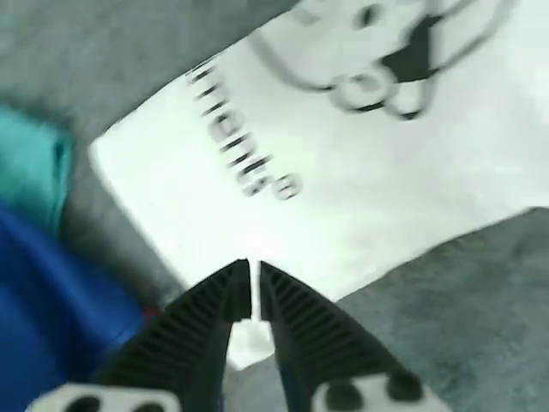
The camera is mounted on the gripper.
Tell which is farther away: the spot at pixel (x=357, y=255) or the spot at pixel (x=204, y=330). the spot at pixel (x=357, y=255)
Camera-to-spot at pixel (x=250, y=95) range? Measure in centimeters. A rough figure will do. approx. 21 centimeters
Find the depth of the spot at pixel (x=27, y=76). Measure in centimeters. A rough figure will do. approx. 22 centimeters
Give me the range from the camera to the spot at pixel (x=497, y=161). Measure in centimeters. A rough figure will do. approx. 20 centimeters
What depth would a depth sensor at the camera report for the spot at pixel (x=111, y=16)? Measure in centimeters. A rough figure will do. approx. 21 centimeters
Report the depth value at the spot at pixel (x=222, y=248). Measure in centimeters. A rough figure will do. approx. 23 centimeters
